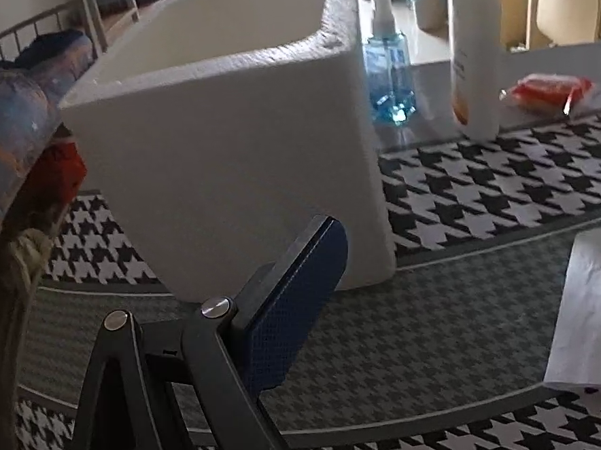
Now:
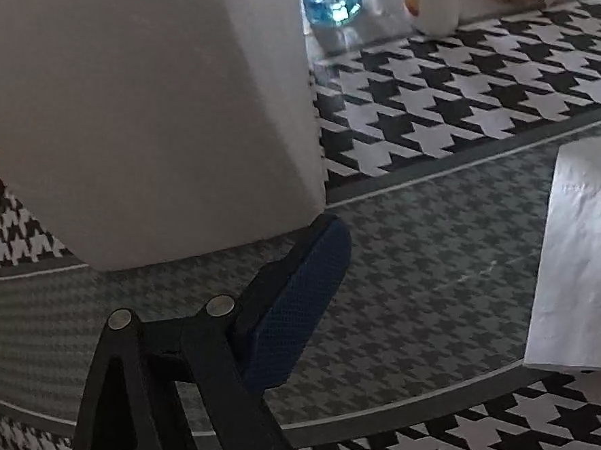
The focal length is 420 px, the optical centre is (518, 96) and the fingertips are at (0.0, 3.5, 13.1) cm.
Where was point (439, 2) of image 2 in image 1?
[484, 114]
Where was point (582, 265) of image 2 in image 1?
[588, 315]
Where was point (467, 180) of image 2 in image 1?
[505, 256]
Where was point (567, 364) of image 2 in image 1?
[575, 382]
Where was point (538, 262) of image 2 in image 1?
[557, 314]
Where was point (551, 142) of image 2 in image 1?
[569, 231]
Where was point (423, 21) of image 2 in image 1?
[470, 129]
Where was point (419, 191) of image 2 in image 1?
[468, 262]
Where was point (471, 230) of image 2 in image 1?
[507, 291]
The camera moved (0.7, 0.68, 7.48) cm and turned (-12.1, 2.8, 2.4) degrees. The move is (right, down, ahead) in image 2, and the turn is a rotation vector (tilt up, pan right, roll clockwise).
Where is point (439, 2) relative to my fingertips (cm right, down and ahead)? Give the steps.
Match in image 1: (484, 114)
Lens distortion: too large to triangulate
Depth by eye ≈ 28.3 cm
Right of the camera ≈ -5.5 cm
Down from the camera ≈ -6.5 cm
From the fingertips = (right, down, depth) - fingertips = (-5.5, -6.5, 28.3) - (0.0, 3.5, 13.1) = (-5.5, -10.0, 15.2) cm
Would closing now pinch that exact spot? no
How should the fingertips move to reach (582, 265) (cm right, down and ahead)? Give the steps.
Match in image 1: (588, 315)
Lens distortion: too large to triangulate
Depth by eye ≈ 15.9 cm
Right of the camera ≈ 2.6 cm
Down from the camera ≈ 6.8 cm
From the fingertips = (right, down, depth) - fingertips = (2.6, 6.8, 15.9) - (0.0, 3.5, 13.1) = (2.6, 3.3, 2.8) cm
Would closing now pinch that exact spot? no
